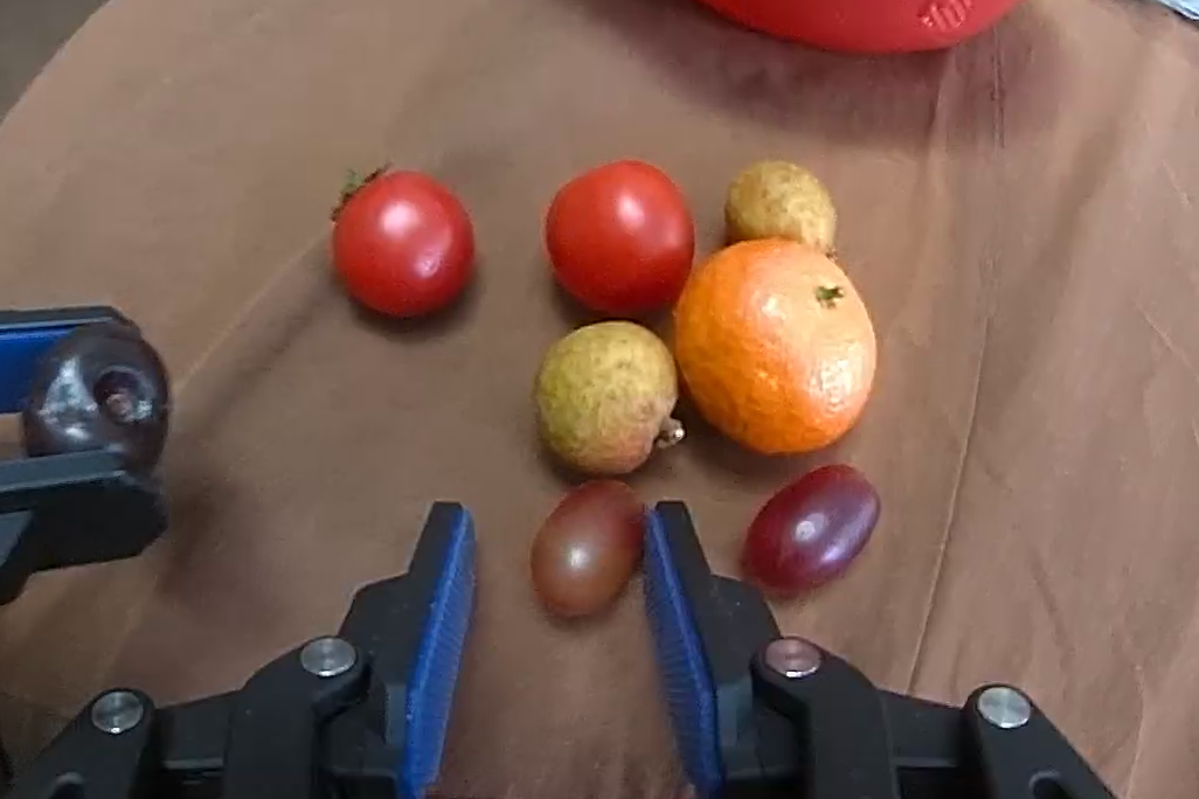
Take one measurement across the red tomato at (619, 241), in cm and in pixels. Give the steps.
Actual size: about 3.0 cm
Edges: (551, 261), (691, 221)
Size in the image = sqrt((691 - 551)^2 + (261 - 221)^2) = 146 px
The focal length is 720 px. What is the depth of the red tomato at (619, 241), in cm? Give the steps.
Depth = focal length * actual size / size in the image = 720 * 3.0 / 146 = 14.8 cm
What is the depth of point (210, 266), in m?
0.178
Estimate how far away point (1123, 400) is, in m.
0.134
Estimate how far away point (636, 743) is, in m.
0.111
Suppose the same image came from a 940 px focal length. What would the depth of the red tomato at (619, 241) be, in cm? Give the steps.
Depth = focal length * actual size / size in the image = 940 * 3.0 / 146 = 19.3 cm
